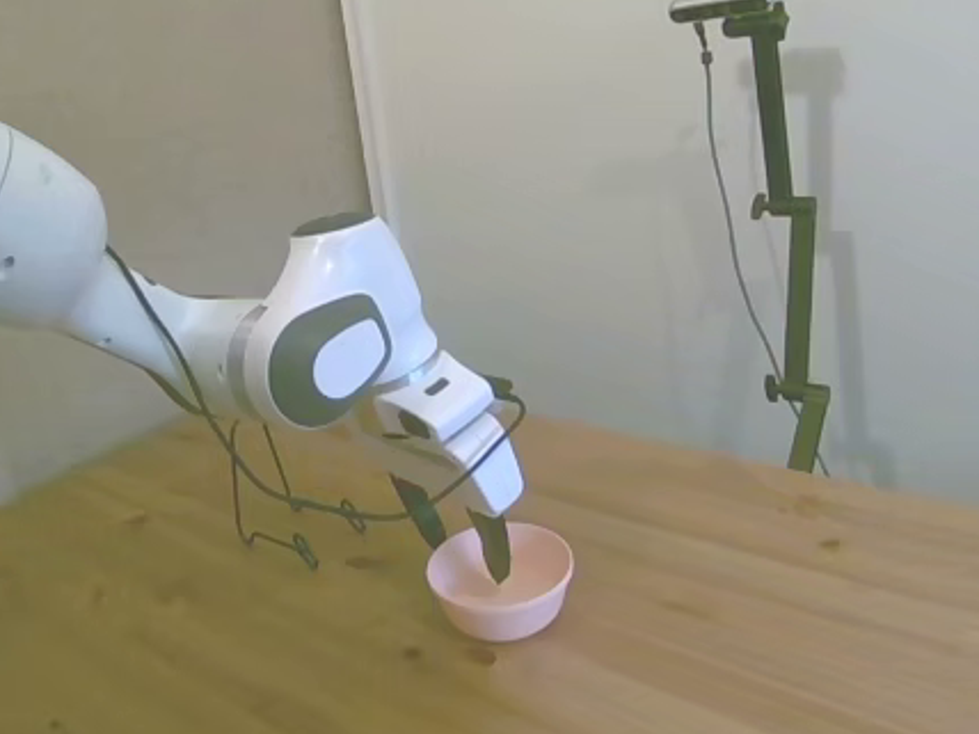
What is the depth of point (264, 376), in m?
0.621
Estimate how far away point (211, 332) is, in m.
0.673
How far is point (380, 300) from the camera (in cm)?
68.8
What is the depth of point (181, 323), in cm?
68.9
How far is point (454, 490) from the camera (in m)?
0.737
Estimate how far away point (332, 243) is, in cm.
67.0
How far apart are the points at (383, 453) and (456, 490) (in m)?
0.099
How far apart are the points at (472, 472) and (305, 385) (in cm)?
15.6
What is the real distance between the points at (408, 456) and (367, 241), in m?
0.204
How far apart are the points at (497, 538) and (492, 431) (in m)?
0.120
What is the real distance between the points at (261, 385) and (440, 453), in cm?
17.7
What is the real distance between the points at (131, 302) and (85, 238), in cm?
15.4
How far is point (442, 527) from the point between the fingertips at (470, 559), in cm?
4.4
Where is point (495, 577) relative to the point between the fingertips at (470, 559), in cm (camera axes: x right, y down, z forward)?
2.0, 0.1, -4.5
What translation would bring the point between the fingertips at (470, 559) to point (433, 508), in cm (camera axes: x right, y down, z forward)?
-3.4, -4.1, 2.1
